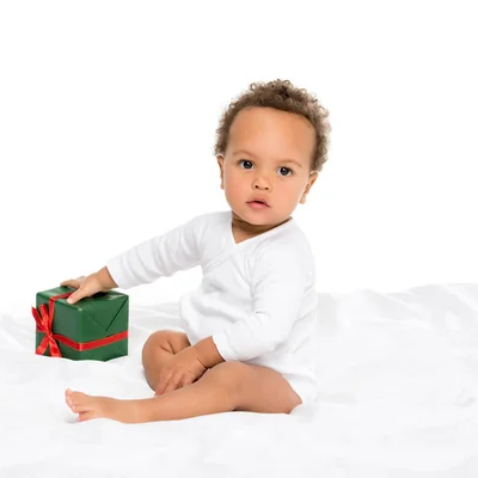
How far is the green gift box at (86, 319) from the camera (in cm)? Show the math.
Edge pixels: (32, 316), (128, 316)
True size: about 27.5 cm
Size in the image = 128 - 32 = 96 px
Focal length: about 850 px
Depth = focal length * true size / size in the image = 850 * 27.5 / 96 = 243.5 cm
